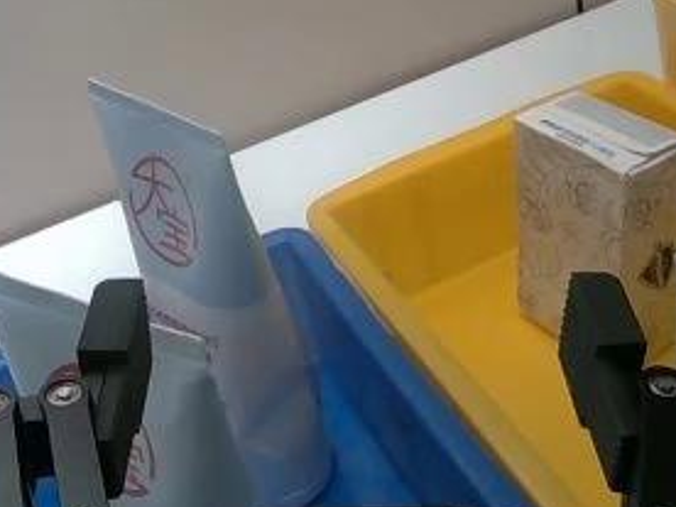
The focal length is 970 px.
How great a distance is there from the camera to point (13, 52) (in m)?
0.505

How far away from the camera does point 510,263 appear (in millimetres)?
475

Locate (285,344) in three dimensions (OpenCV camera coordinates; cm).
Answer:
(-1.7, 2.9, 31.8)

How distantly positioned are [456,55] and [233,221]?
16.76 inches

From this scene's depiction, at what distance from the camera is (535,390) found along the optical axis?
0.404 meters

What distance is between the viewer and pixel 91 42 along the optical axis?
1.721 feet

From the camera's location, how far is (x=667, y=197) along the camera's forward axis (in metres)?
0.355

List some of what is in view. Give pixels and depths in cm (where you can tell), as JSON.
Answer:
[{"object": "taller tube", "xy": [187, 263], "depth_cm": 29.1}, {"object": "shorter tube", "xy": [194, 464]}]

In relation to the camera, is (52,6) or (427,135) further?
(427,135)

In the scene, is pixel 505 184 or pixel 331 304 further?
pixel 505 184

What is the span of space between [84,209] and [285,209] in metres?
0.124

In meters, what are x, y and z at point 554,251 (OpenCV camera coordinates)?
(0.088, -0.001, 0.395)

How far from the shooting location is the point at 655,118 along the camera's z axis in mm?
441

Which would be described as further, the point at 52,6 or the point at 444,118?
the point at 444,118

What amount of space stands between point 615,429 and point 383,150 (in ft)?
1.461

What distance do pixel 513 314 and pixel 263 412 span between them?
0.536ft

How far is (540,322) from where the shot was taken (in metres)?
0.429

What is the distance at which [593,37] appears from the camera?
675mm
